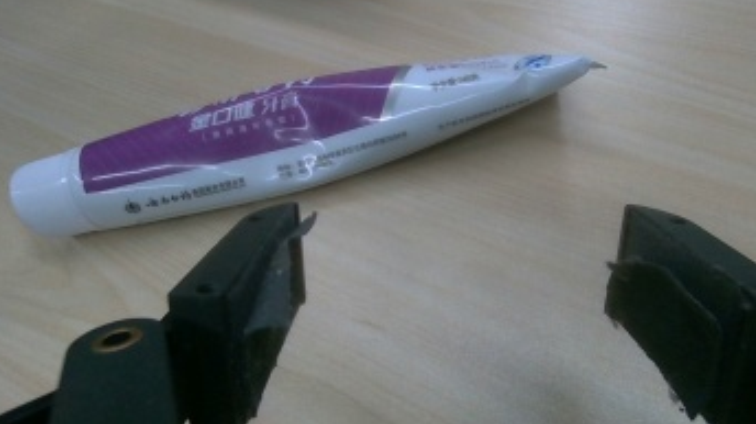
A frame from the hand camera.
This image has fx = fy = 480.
Width of the purple-and-white toothpaste tube please.
Approx. 36 mm
Roughly how long would you say the purple-and-white toothpaste tube is?
Approx. 188 mm
